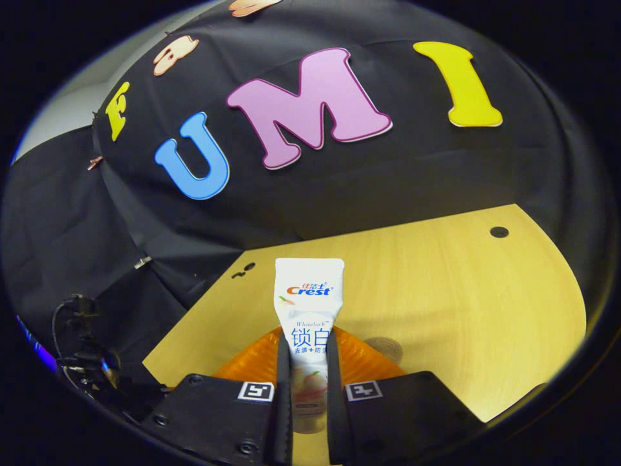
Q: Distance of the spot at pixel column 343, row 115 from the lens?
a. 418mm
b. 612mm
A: a
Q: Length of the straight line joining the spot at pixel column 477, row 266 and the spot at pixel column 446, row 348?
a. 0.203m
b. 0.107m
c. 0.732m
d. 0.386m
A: a
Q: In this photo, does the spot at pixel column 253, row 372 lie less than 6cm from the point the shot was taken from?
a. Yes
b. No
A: b
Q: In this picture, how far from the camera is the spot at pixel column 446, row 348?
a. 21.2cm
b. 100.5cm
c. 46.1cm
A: a
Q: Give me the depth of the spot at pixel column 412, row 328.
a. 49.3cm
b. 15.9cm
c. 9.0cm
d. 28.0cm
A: d
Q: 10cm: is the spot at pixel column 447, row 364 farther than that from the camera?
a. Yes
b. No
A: a
